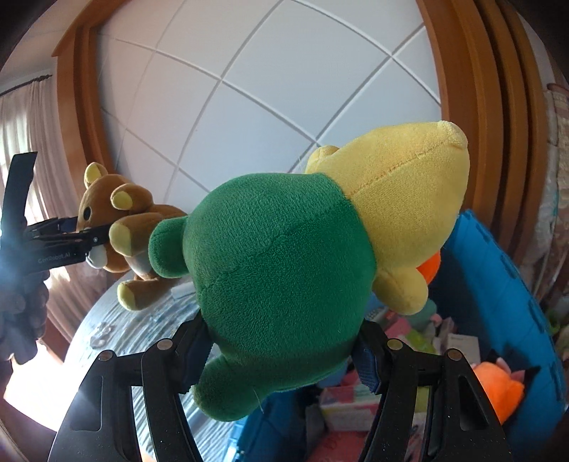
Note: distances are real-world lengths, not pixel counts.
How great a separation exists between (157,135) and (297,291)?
40.92 inches

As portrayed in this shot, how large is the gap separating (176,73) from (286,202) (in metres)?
0.96

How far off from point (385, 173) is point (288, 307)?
69 mm

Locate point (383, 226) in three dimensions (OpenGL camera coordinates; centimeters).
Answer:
(4.4, 0.7, -8.7)

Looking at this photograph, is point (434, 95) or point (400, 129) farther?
point (434, 95)

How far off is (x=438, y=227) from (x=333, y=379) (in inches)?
10.82

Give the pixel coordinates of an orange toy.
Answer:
[498, 387]

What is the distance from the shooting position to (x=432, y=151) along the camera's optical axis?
0.08 meters

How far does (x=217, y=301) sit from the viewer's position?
3.21 inches

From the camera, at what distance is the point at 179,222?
99 mm

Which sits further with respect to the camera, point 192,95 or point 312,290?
point 192,95

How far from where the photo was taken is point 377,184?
3.37 inches

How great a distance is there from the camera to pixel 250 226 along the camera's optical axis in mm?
79

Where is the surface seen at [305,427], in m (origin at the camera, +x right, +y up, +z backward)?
(0.041, -0.301, -0.263)

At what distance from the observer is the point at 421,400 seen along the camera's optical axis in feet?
0.69

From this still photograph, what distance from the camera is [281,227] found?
0.256 ft

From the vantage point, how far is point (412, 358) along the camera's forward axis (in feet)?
0.21

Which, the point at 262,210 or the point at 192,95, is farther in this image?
the point at 192,95
